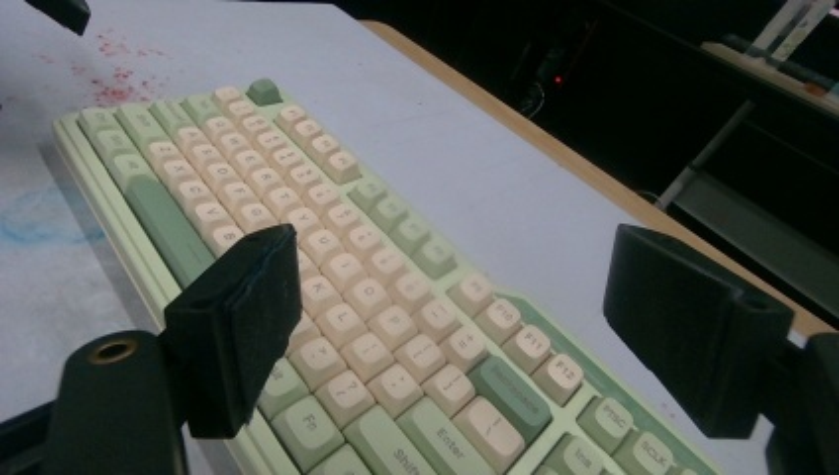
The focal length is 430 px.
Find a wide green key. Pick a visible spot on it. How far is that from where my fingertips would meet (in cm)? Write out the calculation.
Where the fingertips would meet: pixel (452, 262), depth ≈ 11.2 cm
Wide green key: pixel (499, 382), depth ≈ 18.5 cm
Ahead = object depth - fingertip depth = 18.5 - 11.2 = 7.3 cm
Right of the fingertips ≈ 2.6 cm
Down from the fingertips ≈ 5.6 cm
Total distance = √(ahead² + right² + down²) = √(7.3² + 2.6² + 5.6²) = 9.6 cm
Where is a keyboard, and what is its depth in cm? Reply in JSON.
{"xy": [432, 380], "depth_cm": 18.1}
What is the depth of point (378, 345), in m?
0.185
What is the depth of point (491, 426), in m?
0.171
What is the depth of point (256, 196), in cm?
23.3
